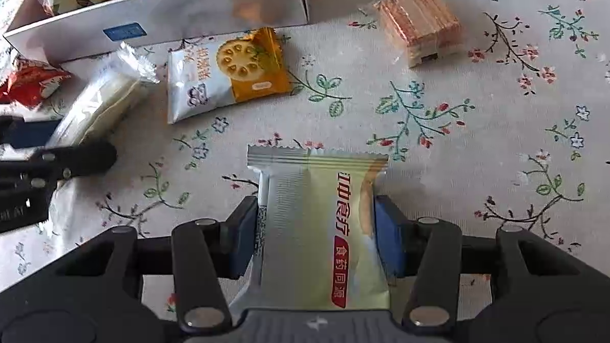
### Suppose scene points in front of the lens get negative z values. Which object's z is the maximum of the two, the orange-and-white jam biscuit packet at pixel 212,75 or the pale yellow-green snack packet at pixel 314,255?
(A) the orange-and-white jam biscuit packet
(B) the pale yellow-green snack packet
B

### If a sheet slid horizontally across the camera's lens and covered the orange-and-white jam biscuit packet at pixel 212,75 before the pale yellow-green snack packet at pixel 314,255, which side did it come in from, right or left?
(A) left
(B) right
A

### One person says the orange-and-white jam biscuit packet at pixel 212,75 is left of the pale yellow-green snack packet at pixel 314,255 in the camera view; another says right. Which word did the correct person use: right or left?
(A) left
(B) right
A

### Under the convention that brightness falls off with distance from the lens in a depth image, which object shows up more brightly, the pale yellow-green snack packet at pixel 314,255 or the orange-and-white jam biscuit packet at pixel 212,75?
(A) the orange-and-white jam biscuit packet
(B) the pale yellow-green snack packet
B

